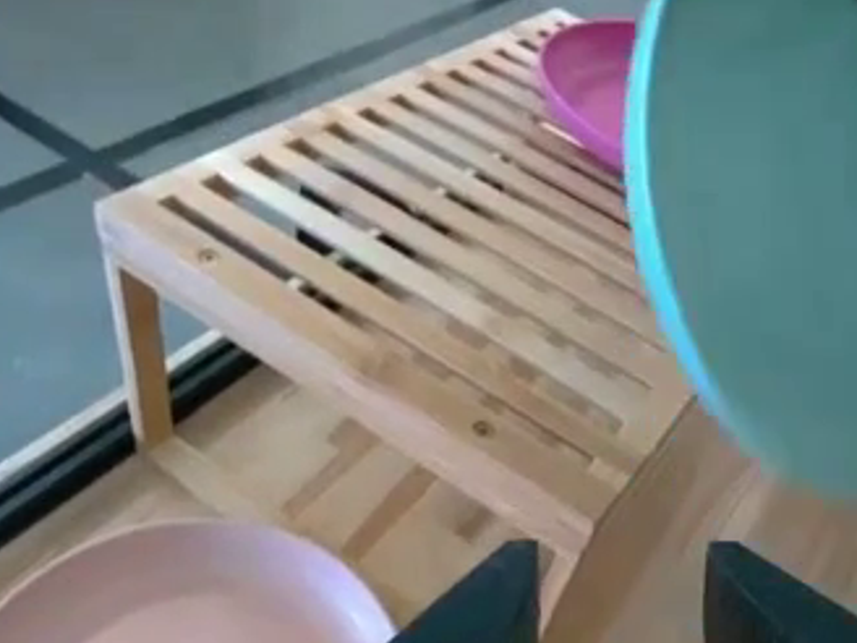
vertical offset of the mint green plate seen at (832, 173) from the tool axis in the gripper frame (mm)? up: 40 mm
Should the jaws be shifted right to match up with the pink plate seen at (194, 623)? nope
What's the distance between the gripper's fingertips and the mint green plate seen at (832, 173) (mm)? 236 mm
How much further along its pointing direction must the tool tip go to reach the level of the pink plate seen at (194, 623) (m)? 0.265 m
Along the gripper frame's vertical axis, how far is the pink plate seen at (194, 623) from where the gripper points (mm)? down: 176 mm
